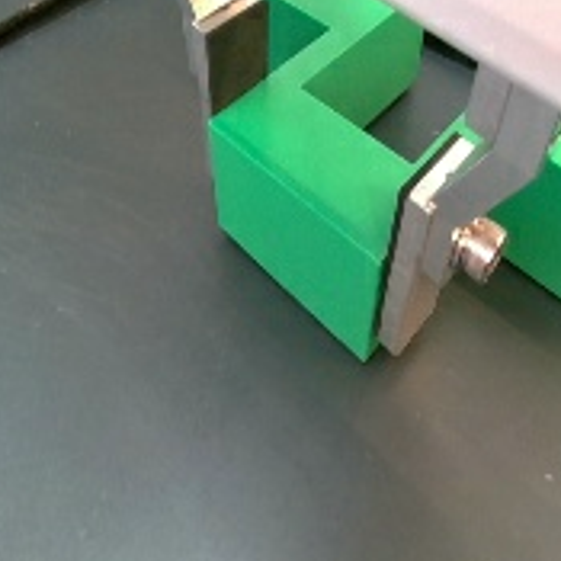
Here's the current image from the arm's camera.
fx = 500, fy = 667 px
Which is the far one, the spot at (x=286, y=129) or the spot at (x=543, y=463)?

the spot at (x=286, y=129)

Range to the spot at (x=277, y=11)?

20.5 centimetres

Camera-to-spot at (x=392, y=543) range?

11.3 centimetres

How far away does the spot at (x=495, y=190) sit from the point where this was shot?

10.2 centimetres

